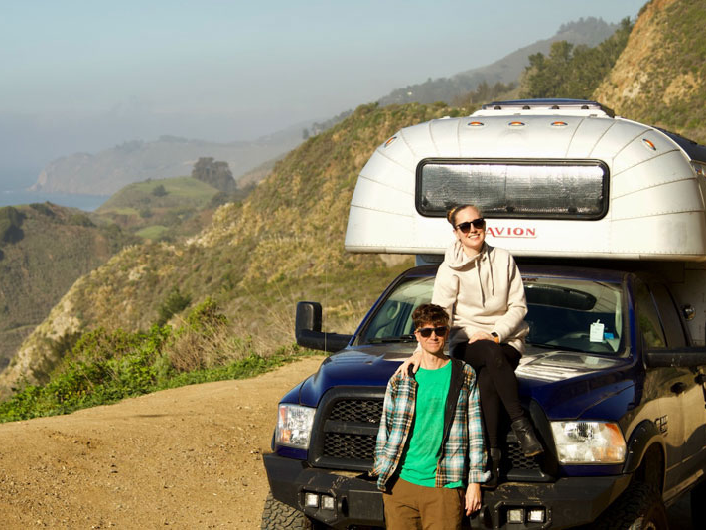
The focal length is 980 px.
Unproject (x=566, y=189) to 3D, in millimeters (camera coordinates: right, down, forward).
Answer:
(1495, -528, 6814)

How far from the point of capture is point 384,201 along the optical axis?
7.25 m

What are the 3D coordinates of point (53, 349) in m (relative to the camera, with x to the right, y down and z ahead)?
(-13.40, 3.77, 43.73)

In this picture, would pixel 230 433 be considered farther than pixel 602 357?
Yes

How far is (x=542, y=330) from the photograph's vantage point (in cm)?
585

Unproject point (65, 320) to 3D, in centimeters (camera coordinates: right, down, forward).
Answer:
(-2357, 455, 8004)

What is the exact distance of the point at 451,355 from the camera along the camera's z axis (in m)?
4.90

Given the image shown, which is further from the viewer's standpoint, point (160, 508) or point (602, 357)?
point (160, 508)

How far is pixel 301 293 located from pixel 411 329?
116 feet

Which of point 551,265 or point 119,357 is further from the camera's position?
point 119,357

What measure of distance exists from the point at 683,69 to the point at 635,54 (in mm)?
6442

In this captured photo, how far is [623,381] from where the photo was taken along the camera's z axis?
5037 millimetres

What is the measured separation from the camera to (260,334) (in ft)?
56.6

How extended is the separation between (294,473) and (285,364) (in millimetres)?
9748

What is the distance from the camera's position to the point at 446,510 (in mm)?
4172

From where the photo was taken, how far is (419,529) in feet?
14.1

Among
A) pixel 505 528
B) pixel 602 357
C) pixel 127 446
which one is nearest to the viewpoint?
pixel 505 528

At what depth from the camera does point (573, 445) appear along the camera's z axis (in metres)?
4.54

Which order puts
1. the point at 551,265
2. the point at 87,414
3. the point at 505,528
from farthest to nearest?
1. the point at 87,414
2. the point at 551,265
3. the point at 505,528

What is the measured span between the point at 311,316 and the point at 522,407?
6.94 ft

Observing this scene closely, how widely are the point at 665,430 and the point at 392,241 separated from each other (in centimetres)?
253

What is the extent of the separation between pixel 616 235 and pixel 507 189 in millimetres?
878

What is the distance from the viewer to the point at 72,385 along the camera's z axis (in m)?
14.3
